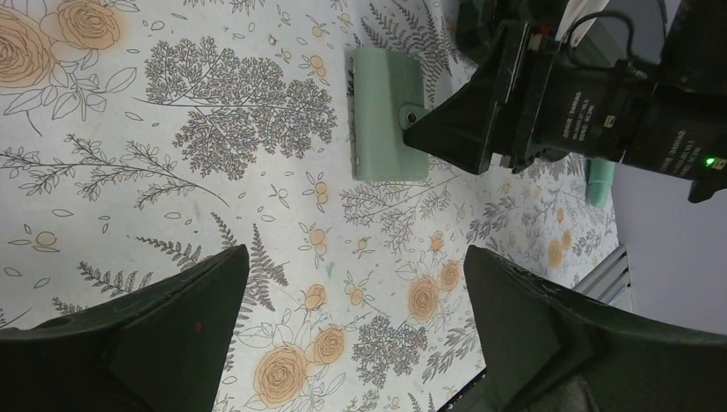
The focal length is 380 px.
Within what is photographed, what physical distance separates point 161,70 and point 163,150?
0.047 meters

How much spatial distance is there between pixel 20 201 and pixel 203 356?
14.7 cm

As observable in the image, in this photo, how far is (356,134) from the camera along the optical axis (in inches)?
12.03

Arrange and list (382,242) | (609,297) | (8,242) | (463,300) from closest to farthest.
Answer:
(8,242) < (382,242) < (463,300) < (609,297)

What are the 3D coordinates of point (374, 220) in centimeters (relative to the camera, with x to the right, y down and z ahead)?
(1.0, 1.2, 31.6)

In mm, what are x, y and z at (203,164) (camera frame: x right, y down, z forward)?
(-99, -26, 233)

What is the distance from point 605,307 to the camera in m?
0.088

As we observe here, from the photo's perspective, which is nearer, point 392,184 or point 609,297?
point 392,184

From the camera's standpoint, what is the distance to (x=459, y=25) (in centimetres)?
38.2

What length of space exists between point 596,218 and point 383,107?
470mm

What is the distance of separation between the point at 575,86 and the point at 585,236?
40.7 centimetres

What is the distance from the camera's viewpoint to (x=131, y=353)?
0.073 m

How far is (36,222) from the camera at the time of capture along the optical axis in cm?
18.3

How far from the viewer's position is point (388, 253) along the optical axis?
32.3cm

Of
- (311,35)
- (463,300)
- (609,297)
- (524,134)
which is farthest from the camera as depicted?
(609,297)

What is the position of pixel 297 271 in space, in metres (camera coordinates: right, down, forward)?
(-0.047, 0.047, 0.269)

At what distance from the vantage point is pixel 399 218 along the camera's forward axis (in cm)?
33.4

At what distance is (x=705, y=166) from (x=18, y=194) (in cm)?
36.2

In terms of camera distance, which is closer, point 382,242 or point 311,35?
point 311,35

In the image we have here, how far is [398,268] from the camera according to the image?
33.0 centimetres

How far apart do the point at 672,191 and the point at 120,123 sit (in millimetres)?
745

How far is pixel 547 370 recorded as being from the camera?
0.085 meters

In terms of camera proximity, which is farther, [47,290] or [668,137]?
[668,137]
